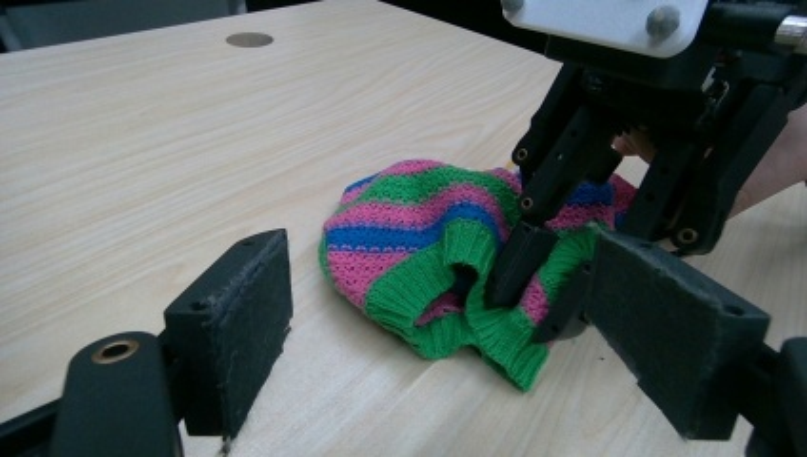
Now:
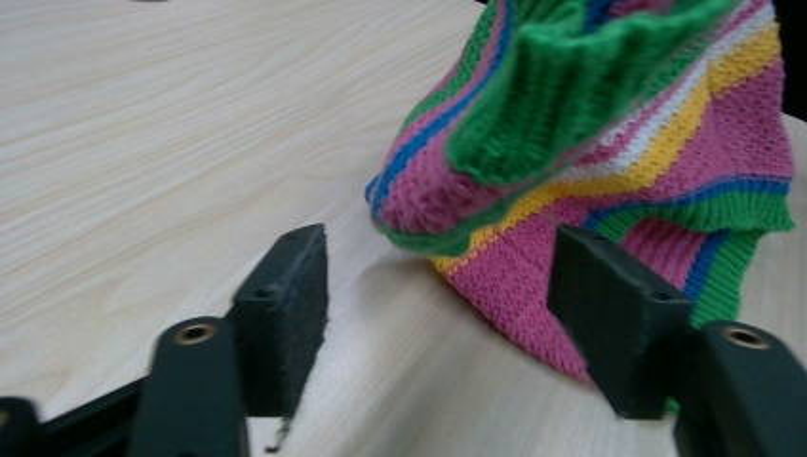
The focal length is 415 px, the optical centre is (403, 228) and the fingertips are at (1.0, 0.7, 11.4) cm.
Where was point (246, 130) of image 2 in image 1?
[327, 138]
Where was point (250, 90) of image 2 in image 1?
[329, 110]
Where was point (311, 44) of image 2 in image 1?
[374, 77]
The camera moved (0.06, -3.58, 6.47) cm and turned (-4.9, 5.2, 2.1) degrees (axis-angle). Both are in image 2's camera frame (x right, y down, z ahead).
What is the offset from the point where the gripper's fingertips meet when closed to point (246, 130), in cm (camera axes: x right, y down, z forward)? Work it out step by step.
Match in image 1: (327, 138)
Lens distortion: small
Corrected for the turn = (327, 138) rotated by (4.9, -5.2, -2.1) degrees = (281, 101)
Disparity in x = 281 - 246 = 35 px
Pixels from centre = 281 - 403 = -122 px
Depth = (focal length · move right - pixels from centre · move ahead) / disparity = (415 · 0.06 - (-122) · 6.47) / 35 = (24.9 - (-789.34)) / 35 = 814.24 / 35 = 23.3 cm
Right of the camera = (x - centre x) · depth / focal length = (246 - 403) · 23.3 / 415 = -8.8 cm
Down from the camera = (y - centre y) · depth / focal length = (130 - 228) · 23.3 / 415 = -5.5 cm
From the fingertips = (right, down, depth) - fingertips = (-8.8, -5.5, 23.3) - (1.0, 0.7, 11.4) = (-9.8, -6.2, 11.9) cm
Between the fingers? no
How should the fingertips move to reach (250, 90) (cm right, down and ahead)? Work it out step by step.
Match in image 1: (329, 110)
Lens distortion: small
Corrected for the turn = (329, 110) rotated by (4.9, -5.2, -2.1) degrees = (281, 71)
Disparity in x = 281 - 250 = 31 px
Pixels from centre = 281 - 403 = -122 px
Depth = (focal length · move right - pixels from centre · move ahead) / disparity = (415 · 0.06 - (-122) · 6.47) / 31 = (24.9 - (-789.34)) / 31 = 814.24 / 31 = 26.3 cm
Right of the camera = (x - centre x) · depth / focal length = (250 - 403) · 26.3 / 415 = -9.7 cm
Down from the camera = (y - centre y) · depth / focal length = (90 - 228) · 26.3 / 415 = -8.7 cm
From the fingertips = (right, down, depth) - fingertips = (-9.7, -8.7, 26.3) - (1.0, 0.7, 11.4) = (-10.7, -9.4, 14.9) cm
Between the fingers? no
